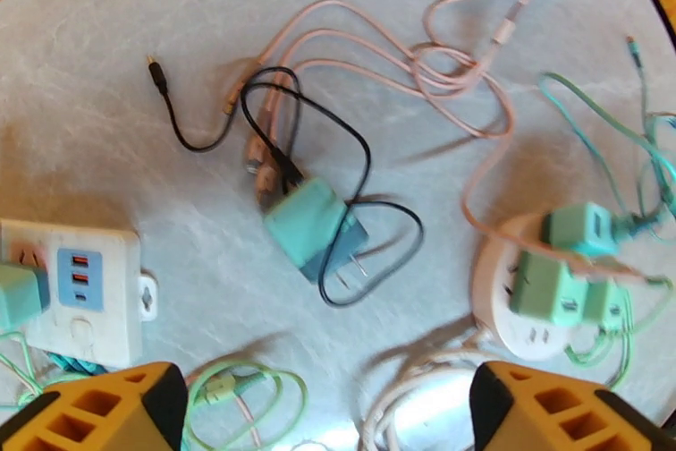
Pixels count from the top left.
Based on the photo, which is closer to the gripper's fingertips: the loose teal plug at pixel <314, 229> or the round white socket at pixel <497, 314>? -> loose teal plug
Left or right: which way does the white power strip at pixel <77, 293> travel to reach the round white socket at pixel <497, 314> in this shot? -> right
Would going 110 mm forward take the gripper's fingertips beyond the white power strip at pixel <77, 293>? -> yes
